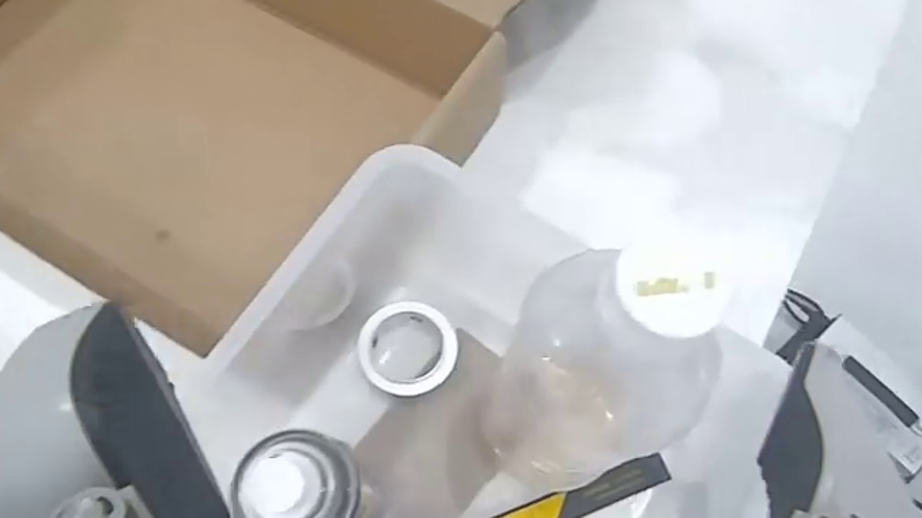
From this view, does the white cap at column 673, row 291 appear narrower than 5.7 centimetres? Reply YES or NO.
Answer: YES.
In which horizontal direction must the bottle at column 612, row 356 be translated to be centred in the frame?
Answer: left
